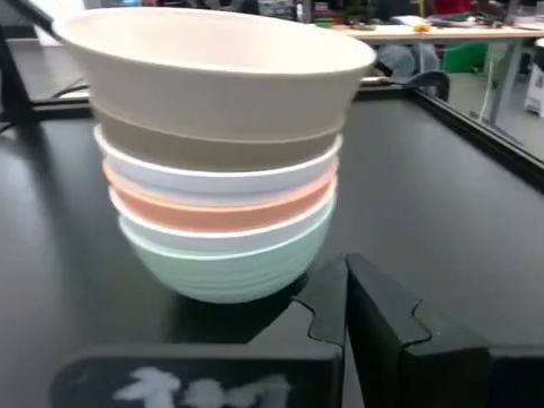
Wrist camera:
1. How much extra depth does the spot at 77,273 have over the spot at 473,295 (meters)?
0.058 m
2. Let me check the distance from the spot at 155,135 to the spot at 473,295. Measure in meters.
0.245 m
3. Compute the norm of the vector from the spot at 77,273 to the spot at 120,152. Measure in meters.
0.175 m
